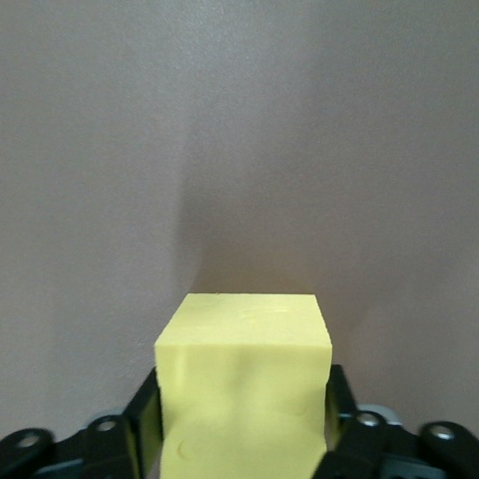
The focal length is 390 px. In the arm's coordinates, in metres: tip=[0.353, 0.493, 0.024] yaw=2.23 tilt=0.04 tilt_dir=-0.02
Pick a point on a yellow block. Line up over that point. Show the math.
Yellow block: pixel (242, 349)
Spot straight below the gripper: (247, 381)
Gap right in the image: about 0.001 m
Gap up in the image: about 0.028 m
Image right, in the arm's axes = (cos(yaw), sin(yaw)) = (cos(2.23), sin(2.23)) = (-0.612, 0.790)
Image up, in the arm's axes = (-sin(yaw), cos(yaw)) = (-0.790, -0.612)
Move = gap right * image right + gap up * image up = 0.001 * (-0.612, 0.790) + 0.028 * (-0.790, -0.612) = (-0.023, -0.016) m
Goal = tip + move = (0.353, 0.493) + (-0.023, -0.016) = (0.330, 0.477) m
Distance to move = sqrt((-0.023)^2 + (-0.016)^2) = 0.028 m
Lined up already (within 0.02 m)? 0.028 >= 0.02, so no
